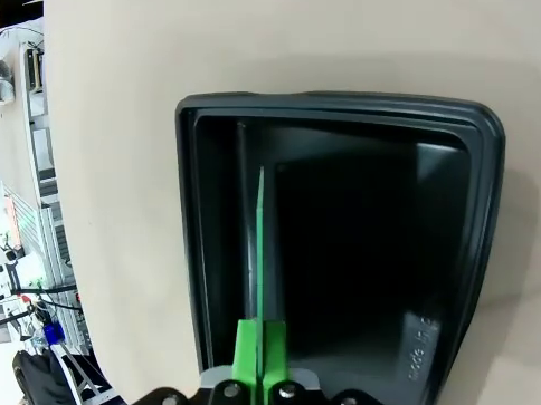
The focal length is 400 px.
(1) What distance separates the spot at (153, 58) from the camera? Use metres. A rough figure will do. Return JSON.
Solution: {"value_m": 0.24}
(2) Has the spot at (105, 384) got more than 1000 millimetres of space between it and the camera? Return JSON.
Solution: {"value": true}
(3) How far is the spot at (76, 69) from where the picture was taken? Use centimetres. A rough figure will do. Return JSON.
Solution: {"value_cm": 34}
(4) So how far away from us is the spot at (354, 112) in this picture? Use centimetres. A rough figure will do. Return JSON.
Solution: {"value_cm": 12}
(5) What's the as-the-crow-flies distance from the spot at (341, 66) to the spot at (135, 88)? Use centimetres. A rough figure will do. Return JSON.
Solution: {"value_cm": 17}
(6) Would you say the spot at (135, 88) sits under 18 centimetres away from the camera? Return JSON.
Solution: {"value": false}
